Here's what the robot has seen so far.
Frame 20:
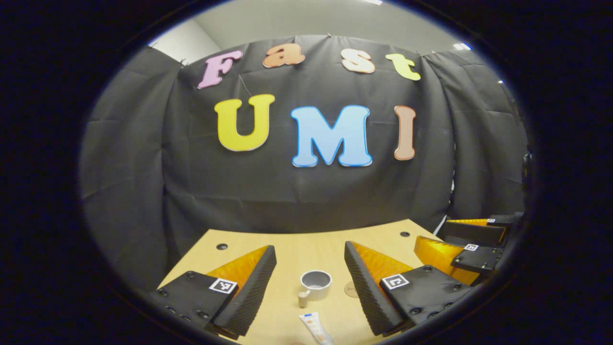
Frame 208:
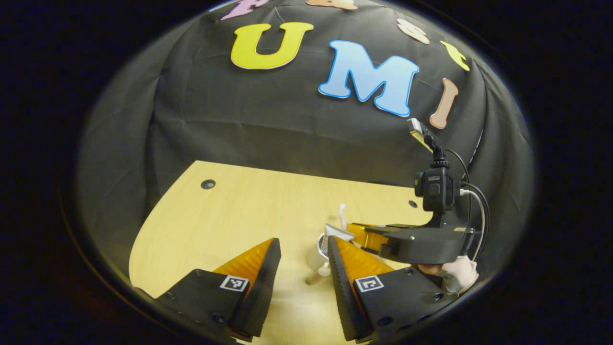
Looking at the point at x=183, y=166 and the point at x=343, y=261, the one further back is the point at x=183, y=166.
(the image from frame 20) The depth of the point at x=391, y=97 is 661 mm.
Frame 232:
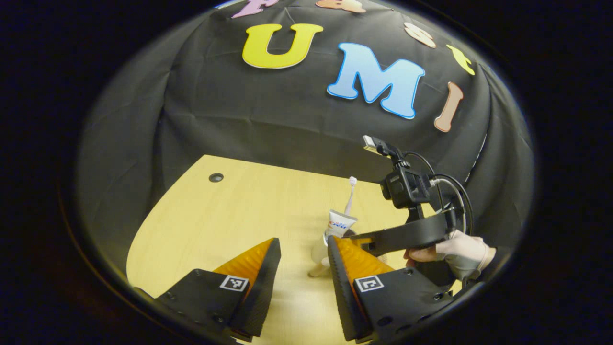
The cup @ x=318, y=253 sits 289 mm from the camera.
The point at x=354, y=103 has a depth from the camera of 538 mm.
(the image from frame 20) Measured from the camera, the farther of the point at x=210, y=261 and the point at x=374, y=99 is the point at x=374, y=99.
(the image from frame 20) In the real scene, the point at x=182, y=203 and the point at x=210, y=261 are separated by 551 mm, point to point.
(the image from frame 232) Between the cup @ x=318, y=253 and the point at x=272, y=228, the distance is 143 mm.
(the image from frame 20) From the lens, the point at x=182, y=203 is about 721 mm away.
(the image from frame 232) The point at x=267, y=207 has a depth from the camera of 433 mm.
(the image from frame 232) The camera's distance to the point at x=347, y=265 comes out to 91 mm.
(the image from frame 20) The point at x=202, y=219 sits 746 mm from the camera.
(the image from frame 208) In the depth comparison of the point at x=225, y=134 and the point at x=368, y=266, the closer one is the point at x=368, y=266.
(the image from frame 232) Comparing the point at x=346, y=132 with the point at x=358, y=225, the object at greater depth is the point at x=346, y=132.
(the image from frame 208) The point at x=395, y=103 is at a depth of 500 mm.
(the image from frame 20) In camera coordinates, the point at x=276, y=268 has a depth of 456 mm.
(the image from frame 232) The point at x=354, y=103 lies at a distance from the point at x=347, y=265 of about 627 mm.
